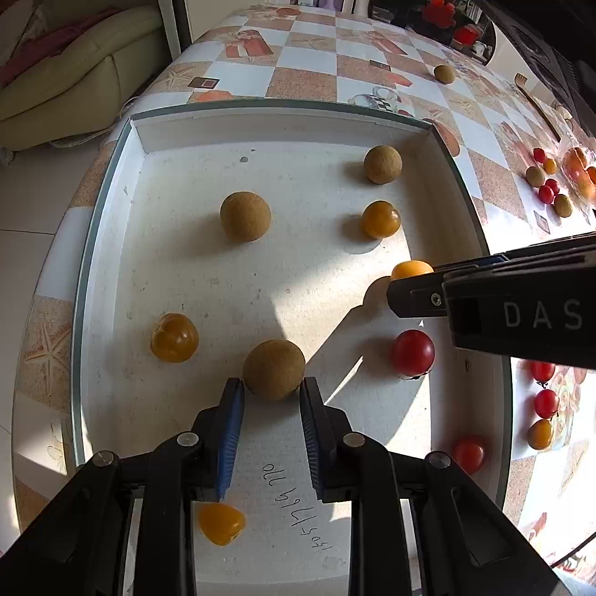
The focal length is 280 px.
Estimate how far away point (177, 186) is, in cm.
15.8
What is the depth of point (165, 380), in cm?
13.0
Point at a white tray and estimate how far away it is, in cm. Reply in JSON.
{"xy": [158, 253], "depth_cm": 14.7}
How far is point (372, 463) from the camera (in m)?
0.063
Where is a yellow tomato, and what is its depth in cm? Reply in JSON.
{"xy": [411, 267], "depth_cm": 13.1}
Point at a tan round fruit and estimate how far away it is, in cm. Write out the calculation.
Location: (273, 373)
Opposite edges: (254, 393), (294, 344)
Span in the image = sqrt((294 - 254)^2 + (393 - 344)^2) = 63 px
True span: about 2.6 cm
Depth = focal length * true span / span in the image = 280 * 2.6 / 63 = 11.6 cm
